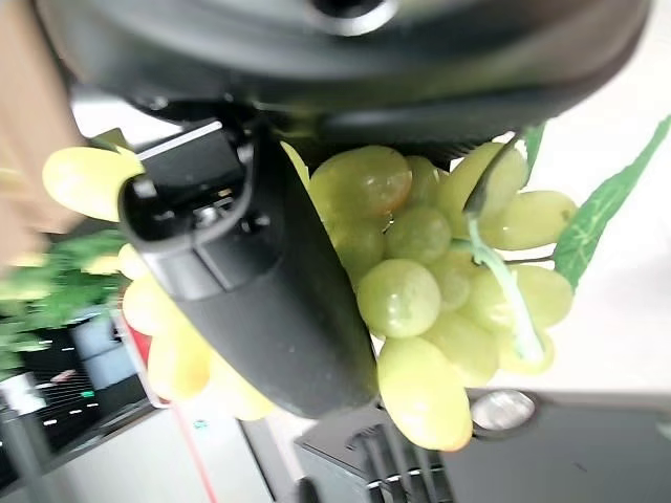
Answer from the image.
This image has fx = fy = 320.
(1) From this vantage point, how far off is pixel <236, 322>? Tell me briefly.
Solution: Approximately 6.6 cm.
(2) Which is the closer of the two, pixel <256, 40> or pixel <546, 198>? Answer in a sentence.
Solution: Pixel <256, 40> is closer to the camera.
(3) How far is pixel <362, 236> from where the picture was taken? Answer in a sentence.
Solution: I'd estimate 10.4 cm.
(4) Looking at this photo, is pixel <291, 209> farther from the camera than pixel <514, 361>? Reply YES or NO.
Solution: NO
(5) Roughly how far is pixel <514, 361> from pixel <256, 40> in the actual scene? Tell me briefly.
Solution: About 12.2 cm.
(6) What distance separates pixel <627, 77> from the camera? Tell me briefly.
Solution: Around 44.4 cm.
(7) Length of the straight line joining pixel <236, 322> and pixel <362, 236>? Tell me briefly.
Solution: Estimated: 5.3 cm.
